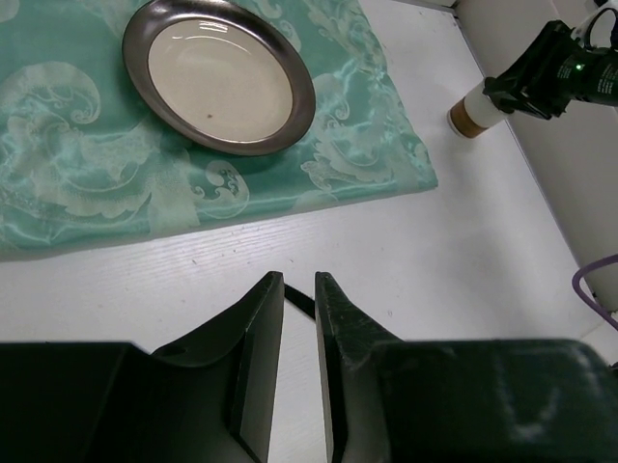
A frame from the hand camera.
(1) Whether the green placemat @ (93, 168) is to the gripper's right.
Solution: No
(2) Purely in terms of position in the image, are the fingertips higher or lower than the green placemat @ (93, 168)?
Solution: Lower
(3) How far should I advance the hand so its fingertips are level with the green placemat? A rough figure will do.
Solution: 187 mm
